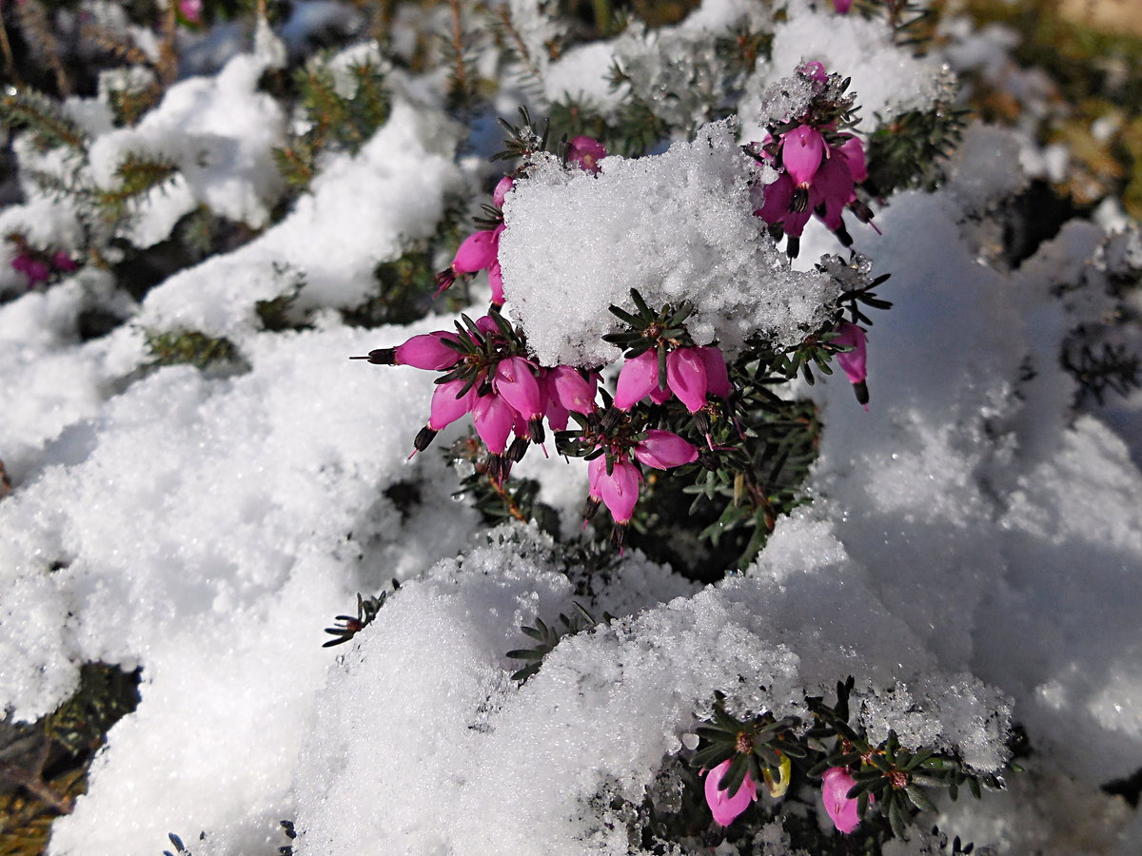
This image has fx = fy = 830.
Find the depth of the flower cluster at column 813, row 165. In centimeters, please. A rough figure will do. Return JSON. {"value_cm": 9}
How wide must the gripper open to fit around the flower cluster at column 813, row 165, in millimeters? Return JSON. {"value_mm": 14}
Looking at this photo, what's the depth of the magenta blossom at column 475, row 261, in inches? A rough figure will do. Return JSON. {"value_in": 4}
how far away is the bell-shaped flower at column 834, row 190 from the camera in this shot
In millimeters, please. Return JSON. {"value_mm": 98}
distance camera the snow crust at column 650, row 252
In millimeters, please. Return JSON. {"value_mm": 94}
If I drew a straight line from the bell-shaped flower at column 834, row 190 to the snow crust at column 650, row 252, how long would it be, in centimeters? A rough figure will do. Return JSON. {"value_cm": 2}
